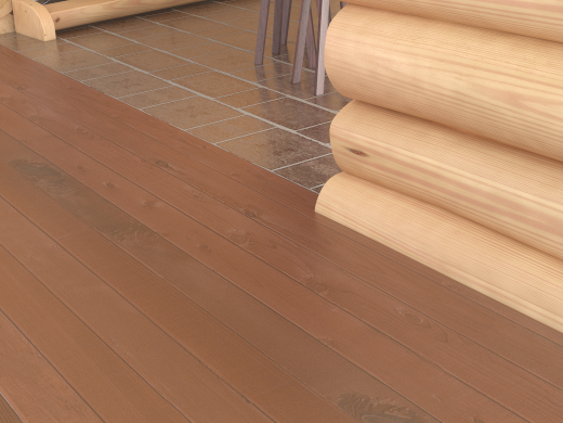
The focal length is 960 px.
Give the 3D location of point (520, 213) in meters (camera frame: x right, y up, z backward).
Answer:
(0.81, 0.00, -3.31)

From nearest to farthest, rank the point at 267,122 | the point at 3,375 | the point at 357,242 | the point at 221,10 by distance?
1. the point at 3,375
2. the point at 357,242
3. the point at 267,122
4. the point at 221,10

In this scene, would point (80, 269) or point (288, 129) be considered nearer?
point (80, 269)

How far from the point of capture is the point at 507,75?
317 cm

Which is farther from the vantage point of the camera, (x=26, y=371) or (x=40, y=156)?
(x=40, y=156)

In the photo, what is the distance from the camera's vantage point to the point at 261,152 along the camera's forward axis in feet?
15.9

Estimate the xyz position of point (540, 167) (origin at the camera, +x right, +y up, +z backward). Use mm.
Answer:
(875, 150, -3293)

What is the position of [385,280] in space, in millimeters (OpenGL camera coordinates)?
(380, -250, -3547)

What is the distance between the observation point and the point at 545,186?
127 inches

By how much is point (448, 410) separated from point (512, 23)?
126 cm

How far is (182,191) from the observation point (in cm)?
441

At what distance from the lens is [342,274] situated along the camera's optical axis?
3596 millimetres

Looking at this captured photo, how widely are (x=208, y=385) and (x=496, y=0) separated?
1.54 metres

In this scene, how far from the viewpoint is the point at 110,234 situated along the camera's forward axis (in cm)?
399

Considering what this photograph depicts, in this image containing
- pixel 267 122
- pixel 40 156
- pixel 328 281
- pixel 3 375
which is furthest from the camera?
pixel 267 122

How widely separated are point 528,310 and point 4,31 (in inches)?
223

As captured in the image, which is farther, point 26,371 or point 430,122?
point 430,122

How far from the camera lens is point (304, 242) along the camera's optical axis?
3.86m

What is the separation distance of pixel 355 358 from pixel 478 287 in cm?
62

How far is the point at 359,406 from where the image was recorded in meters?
2.84

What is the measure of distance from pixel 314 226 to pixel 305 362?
104 cm

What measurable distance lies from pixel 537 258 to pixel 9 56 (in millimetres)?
4782

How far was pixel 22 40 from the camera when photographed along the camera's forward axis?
740 cm
